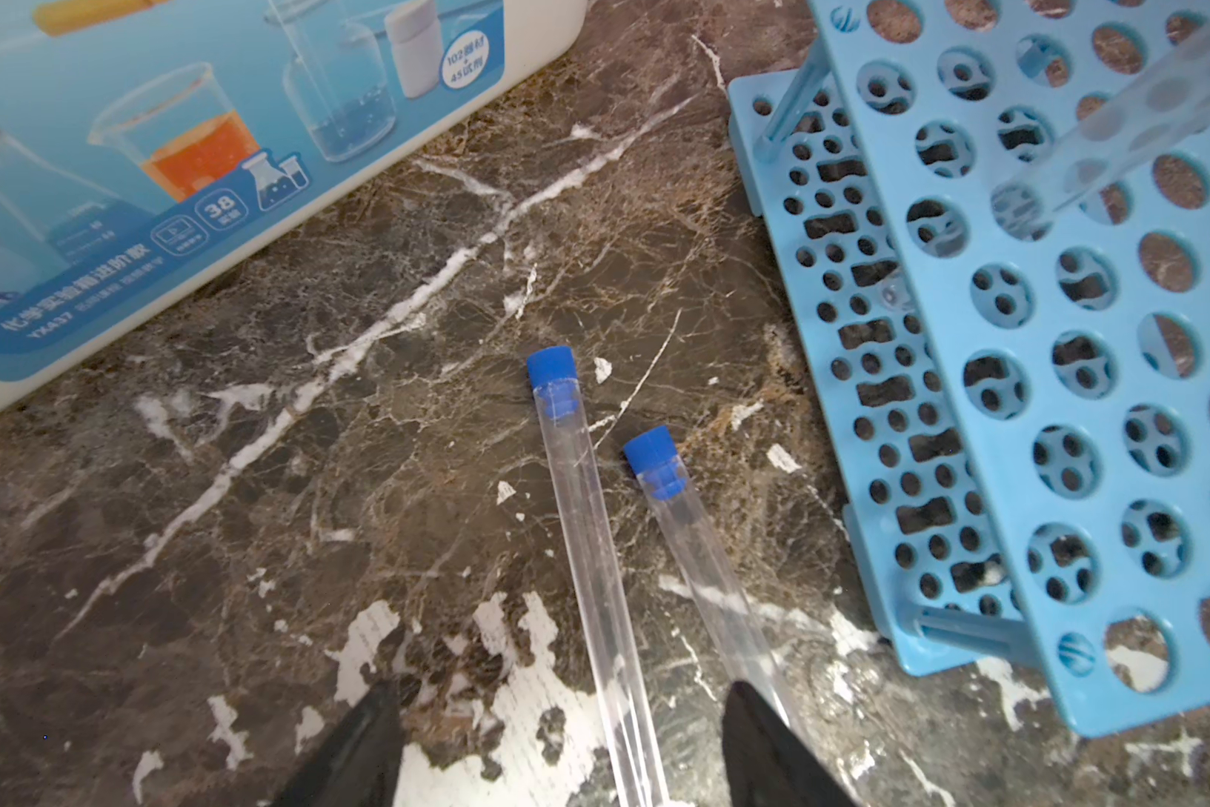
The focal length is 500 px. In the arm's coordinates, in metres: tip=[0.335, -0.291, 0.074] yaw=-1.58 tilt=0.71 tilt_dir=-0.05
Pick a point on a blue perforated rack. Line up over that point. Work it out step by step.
Blue perforated rack: pixel (1063, 455)
Going straight down, the gripper lands at: (547, 650)
Error right in the image ≈ 0.124 m
Error up in the image ≈ 0.049 m
Image right, in the arm's axes = (cos(yaw), sin(yaw)) = (cos(-1.58), sin(-1.58)) = (-0.009, -1.000)
Image up, in the arm's axes = (-sin(yaw), cos(yaw)) = (1.000, -0.009)
Move = error right * image right + error up * image up = 0.124 * (-0.009, -1.000) + 0.049 * (1.000, -0.009) = (0.048, -0.124) m
Target = tip + move = (0.335, -0.291) + (0.048, -0.124) = (0.383, -0.415) m
Distance to move = sqrt(0.048^2 + (-0.124)^2) = 0.133 m
Lined up before the move (within 0.02 m)? 0.133 >= 0.02, so no
